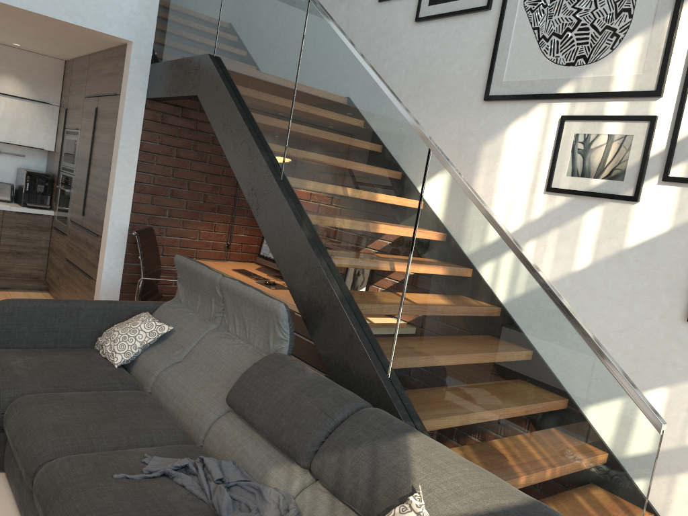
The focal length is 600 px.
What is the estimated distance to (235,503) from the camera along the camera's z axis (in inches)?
80.7

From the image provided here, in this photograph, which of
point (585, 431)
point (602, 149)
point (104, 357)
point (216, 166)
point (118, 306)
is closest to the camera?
point (585, 431)

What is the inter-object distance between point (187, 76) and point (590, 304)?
2.98 metres

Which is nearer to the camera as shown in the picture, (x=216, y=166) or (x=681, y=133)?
(x=681, y=133)

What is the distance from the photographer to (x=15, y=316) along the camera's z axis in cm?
323

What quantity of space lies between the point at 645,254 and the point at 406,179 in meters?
1.26

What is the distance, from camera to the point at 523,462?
192cm

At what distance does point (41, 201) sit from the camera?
6.16 metres

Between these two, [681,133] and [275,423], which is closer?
[275,423]

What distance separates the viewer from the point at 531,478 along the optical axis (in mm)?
1891

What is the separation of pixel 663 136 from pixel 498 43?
118 centimetres

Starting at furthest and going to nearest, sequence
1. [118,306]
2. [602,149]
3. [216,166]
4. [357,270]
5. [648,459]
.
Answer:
[216,166]
[118,306]
[602,149]
[357,270]
[648,459]

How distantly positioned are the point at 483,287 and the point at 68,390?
202 centimetres

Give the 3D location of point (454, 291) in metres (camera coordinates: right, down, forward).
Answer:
(0.41, 0.12, 2.19)

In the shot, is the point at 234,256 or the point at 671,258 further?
the point at 234,256

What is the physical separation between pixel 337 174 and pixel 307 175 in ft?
0.81

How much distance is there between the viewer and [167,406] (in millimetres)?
2897

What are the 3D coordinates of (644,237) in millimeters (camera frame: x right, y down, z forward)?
(1417, -97, 2807)

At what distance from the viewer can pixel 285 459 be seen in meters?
2.25

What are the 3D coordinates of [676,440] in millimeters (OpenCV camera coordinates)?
(1475, 808, 2641)

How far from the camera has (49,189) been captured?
618cm

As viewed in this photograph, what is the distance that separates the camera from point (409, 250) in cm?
238

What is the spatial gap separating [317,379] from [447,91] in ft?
7.36
